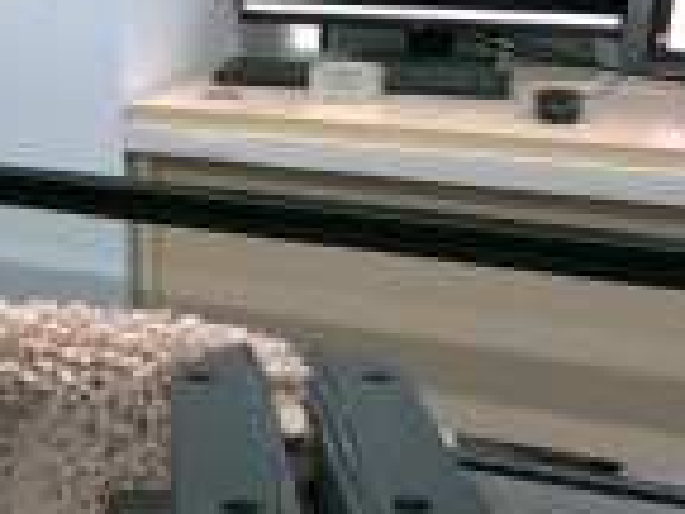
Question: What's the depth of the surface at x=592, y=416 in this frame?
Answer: 140.9 centimetres.

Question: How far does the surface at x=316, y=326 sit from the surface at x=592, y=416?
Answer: 38.9 centimetres.

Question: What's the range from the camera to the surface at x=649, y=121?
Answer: 140.3 centimetres.

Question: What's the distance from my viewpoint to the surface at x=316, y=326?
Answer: 148.5 centimetres.

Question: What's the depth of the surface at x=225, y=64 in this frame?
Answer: 166.0 centimetres.

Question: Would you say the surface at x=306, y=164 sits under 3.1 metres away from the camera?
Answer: Yes.

